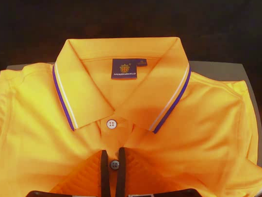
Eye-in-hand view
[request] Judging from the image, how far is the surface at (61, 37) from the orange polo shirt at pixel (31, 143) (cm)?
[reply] 53.8 centimeters
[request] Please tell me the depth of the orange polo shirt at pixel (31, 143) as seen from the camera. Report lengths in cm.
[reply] 16.7 centimeters
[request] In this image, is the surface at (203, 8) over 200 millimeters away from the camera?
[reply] yes
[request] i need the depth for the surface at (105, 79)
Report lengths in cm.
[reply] 22.5 centimeters
